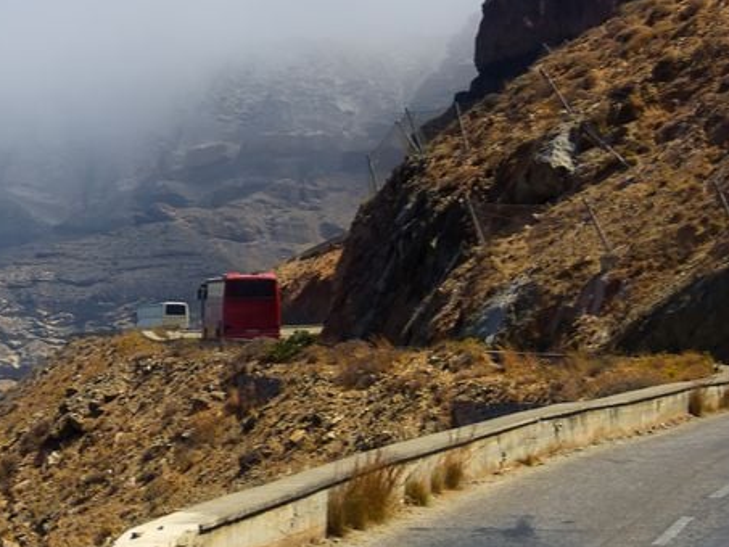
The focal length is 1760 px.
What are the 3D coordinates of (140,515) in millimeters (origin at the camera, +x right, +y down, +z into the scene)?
(-3740, 4069, 29343)

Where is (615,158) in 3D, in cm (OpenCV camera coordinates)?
(791, -363, 5806)

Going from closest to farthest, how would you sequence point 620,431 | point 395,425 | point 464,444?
point 464,444
point 620,431
point 395,425

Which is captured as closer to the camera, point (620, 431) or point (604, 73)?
point (620, 431)

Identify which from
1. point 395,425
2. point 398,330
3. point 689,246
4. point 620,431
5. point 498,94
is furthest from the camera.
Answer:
point 498,94

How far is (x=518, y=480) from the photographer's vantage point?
68.7 ft

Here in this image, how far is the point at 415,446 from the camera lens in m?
20.0

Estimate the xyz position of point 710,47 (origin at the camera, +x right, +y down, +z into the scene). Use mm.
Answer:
(11797, -7737, 63421)

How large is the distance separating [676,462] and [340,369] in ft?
55.7

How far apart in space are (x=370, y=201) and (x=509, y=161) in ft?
45.4

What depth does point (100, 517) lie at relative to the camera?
30148mm

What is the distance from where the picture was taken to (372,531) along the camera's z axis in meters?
16.7

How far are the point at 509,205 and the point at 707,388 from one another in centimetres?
2833

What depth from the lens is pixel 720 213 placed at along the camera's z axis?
166ft

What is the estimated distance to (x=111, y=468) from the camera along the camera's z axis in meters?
36.3

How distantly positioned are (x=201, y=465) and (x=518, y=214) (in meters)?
26.6

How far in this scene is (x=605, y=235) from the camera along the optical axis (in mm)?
52095

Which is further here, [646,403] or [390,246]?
[390,246]

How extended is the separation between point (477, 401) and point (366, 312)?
32244mm

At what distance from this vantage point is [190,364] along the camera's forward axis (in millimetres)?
45767

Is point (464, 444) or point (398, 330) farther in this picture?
point (398, 330)

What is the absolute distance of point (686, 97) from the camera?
2398 inches

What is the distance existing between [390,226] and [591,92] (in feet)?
29.7
